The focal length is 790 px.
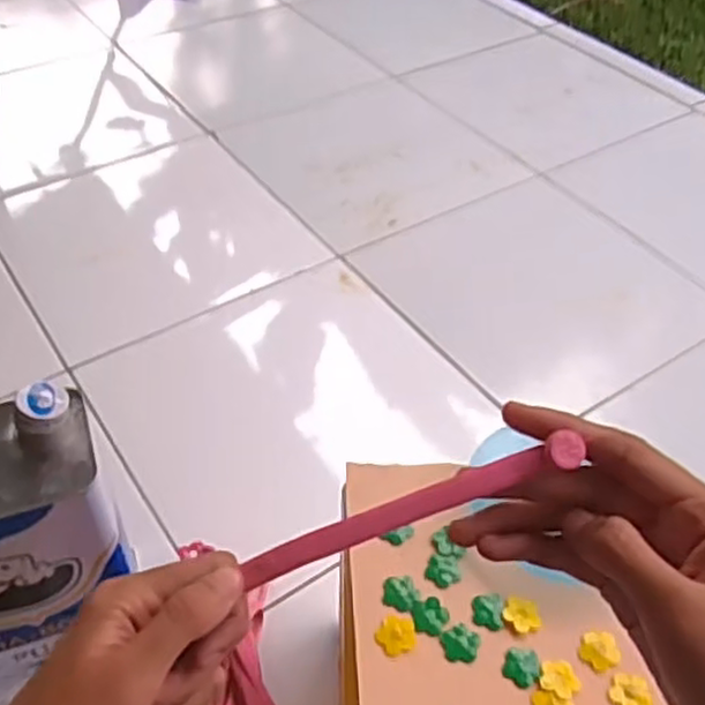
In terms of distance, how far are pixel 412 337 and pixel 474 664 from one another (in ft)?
1.77

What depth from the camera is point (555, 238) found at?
1196mm

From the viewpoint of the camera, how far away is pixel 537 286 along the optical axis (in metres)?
1.12

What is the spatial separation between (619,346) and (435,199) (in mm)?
362

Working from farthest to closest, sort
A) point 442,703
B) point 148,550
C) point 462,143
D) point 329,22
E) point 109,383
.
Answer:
1. point 329,22
2. point 462,143
3. point 109,383
4. point 148,550
5. point 442,703

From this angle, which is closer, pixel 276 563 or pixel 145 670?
pixel 145 670

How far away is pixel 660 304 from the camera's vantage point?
1076 mm

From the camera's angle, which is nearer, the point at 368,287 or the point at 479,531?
the point at 479,531

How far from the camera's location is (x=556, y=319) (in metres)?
1.07

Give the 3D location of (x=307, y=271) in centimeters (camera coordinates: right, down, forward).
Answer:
(-6.2, -11.1, 108.2)

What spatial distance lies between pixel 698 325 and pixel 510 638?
688 mm

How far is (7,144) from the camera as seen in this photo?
1630 mm

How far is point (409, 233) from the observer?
1.16 meters

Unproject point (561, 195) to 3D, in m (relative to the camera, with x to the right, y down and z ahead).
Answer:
(0.338, -0.254, 1.278)

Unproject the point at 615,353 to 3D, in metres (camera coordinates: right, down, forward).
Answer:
(0.339, 0.001, 1.024)

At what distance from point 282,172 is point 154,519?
63.1 cm

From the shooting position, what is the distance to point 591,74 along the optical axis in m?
1.48

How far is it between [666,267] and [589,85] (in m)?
0.49

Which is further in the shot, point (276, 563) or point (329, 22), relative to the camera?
point (329, 22)

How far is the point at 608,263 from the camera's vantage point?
3.776 feet

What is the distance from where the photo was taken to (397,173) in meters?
1.21

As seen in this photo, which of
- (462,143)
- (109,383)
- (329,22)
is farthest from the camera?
(329,22)

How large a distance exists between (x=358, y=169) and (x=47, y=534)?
717 mm
